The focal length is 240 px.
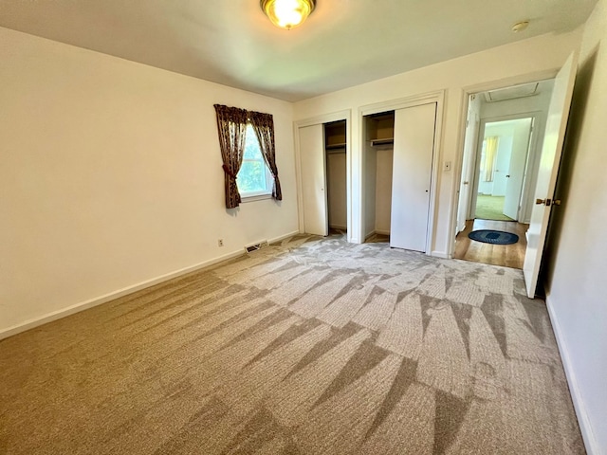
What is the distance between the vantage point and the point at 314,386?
145 centimetres

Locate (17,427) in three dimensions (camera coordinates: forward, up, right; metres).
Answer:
(1.29, -1.08, -1.54)

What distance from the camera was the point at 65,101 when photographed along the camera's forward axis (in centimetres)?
218

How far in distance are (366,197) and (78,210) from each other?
3762 mm

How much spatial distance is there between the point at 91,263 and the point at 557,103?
4757 mm

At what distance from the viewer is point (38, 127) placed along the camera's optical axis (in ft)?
6.80

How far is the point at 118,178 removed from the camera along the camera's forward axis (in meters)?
2.53

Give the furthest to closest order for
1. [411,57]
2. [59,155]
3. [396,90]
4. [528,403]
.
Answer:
[396,90] > [411,57] > [59,155] > [528,403]

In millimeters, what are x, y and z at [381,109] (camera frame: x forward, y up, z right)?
(3455, 1695, 1123)

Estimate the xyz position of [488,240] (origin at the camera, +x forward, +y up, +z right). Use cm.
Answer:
(396, -21, 305)

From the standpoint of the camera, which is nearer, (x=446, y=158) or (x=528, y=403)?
(x=528, y=403)

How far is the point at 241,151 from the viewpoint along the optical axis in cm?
354

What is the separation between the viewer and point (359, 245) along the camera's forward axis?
13.1 feet

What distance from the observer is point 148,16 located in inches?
72.4

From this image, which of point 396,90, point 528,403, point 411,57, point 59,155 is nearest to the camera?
point 528,403

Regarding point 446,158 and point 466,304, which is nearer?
point 466,304

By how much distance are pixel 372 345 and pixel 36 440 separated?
1.95 m

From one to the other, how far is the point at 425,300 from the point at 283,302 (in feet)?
4.46

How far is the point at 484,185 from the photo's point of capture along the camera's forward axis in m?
9.38

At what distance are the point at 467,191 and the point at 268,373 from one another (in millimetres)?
4993

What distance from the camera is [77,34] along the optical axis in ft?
6.63

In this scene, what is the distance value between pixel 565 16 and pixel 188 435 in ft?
13.3

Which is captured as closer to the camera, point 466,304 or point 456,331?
point 456,331
